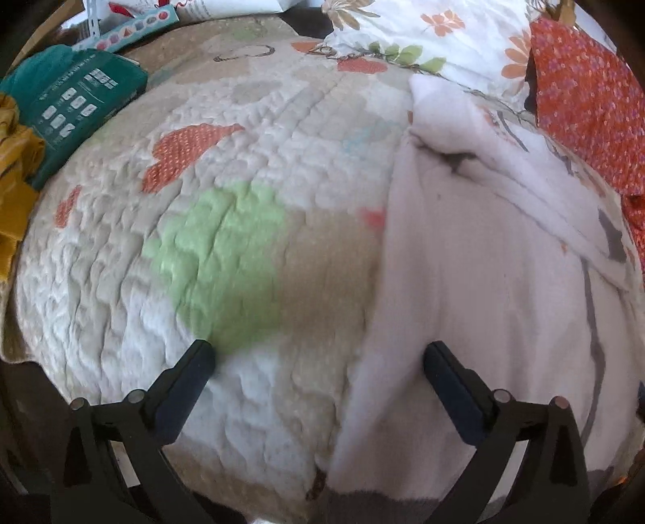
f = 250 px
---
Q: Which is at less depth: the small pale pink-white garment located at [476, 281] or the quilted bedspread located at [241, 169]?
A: the small pale pink-white garment
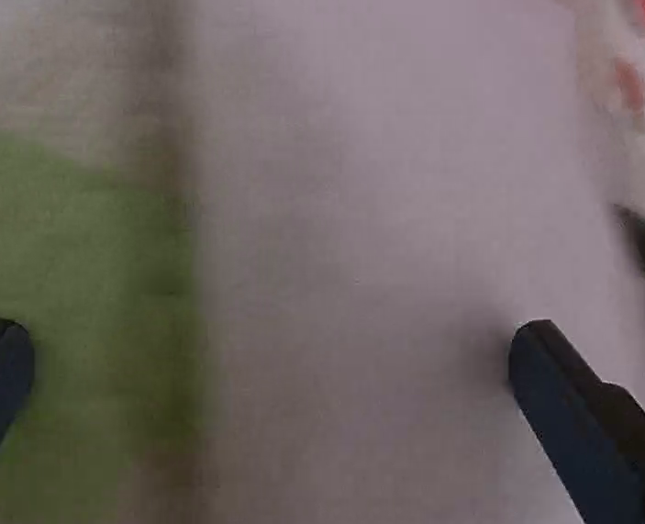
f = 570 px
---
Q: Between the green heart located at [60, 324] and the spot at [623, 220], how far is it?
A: 199mm
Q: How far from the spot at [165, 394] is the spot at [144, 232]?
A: 37mm
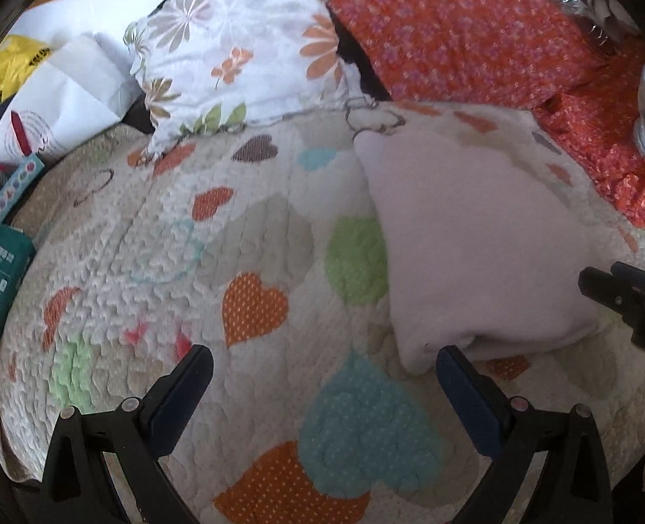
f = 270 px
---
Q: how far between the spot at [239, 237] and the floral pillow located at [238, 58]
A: 352mm
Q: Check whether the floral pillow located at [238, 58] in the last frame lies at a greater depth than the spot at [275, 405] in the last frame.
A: yep
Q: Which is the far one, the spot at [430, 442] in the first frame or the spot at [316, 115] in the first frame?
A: the spot at [316, 115] in the first frame
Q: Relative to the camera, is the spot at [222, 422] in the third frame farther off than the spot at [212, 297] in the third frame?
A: nope
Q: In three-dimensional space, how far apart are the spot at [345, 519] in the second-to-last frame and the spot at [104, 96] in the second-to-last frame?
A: 116mm
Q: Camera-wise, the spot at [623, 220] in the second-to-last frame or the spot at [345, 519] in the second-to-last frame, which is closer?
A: the spot at [345, 519] in the second-to-last frame
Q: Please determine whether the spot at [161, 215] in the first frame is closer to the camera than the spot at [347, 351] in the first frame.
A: nope
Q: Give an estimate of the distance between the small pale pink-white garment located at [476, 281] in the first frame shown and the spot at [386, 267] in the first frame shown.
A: 60mm
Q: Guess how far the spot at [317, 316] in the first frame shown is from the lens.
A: 113mm
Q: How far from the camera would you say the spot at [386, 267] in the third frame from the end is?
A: 127mm
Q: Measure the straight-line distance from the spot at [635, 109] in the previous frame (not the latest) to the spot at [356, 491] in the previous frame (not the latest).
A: 343mm
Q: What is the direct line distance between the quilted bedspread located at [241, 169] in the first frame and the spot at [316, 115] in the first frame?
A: 108mm
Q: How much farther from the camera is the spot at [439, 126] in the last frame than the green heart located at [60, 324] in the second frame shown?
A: 251mm
